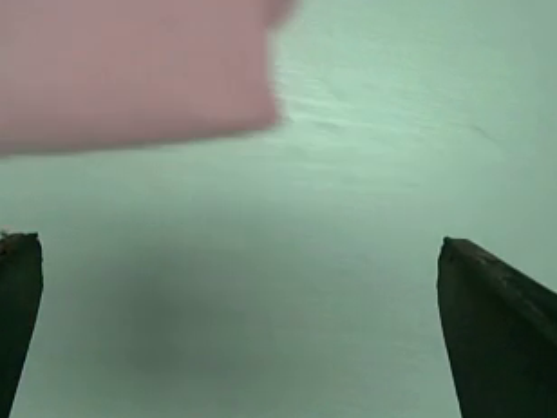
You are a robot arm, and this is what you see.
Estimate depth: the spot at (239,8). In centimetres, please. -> about 34.2 centimetres
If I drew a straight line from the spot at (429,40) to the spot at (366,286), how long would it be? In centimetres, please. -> about 12.6 centimetres
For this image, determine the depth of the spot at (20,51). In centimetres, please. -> about 33.6 centimetres
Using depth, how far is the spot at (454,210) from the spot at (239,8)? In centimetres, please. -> about 14.6 centimetres
